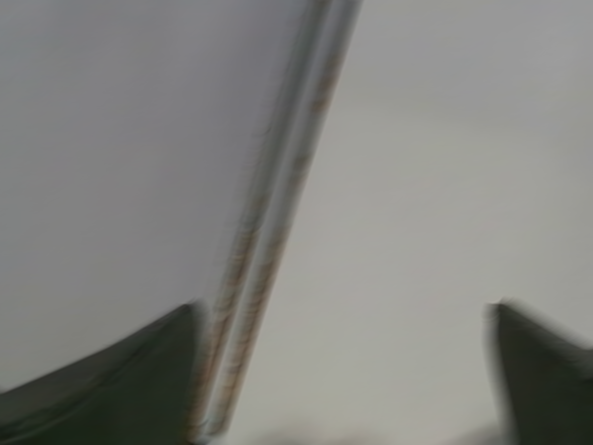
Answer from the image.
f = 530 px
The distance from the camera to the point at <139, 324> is 0.36 meters.
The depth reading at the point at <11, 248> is 0.26 meters.
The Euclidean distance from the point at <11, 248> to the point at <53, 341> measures 0.07 meters.
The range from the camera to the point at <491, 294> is 0.28 meters.
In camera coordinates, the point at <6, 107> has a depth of 0.24 meters.
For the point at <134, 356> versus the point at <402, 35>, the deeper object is the point at <402, 35>.
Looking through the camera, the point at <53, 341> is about 0.30 meters away.
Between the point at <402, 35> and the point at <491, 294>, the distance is 0.16 meters.
